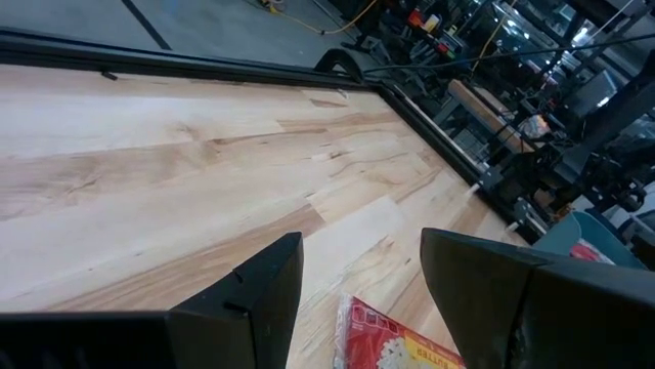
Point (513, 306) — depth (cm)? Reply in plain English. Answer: Point (513, 306) sits 6.0 cm from the camera.
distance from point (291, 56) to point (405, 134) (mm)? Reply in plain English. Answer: The direct distance between point (291, 56) and point (405, 134) works out to 2132 mm.
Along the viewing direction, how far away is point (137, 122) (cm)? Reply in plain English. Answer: Point (137, 122) is at a depth of 28.9 cm.
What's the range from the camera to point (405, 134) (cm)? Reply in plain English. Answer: From the lens, point (405, 134) is about 70.0 cm away.
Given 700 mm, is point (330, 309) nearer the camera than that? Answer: yep
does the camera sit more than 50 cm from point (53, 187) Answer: nope
